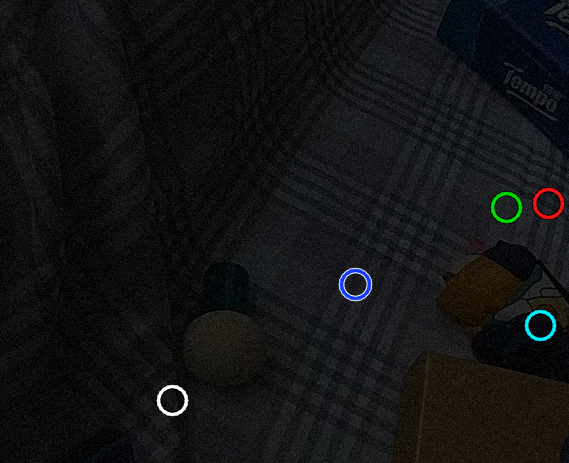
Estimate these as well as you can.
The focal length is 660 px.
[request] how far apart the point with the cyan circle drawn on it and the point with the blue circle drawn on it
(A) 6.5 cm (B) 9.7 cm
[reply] B
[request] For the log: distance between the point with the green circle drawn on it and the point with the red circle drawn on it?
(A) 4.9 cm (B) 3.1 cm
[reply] B
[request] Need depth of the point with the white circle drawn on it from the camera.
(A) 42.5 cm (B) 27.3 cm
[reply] B
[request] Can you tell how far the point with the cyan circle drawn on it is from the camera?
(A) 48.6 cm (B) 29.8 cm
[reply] B
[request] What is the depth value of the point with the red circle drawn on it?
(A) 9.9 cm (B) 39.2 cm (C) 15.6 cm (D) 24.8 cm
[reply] B
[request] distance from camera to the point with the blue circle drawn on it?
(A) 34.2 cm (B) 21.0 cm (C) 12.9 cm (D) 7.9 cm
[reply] A
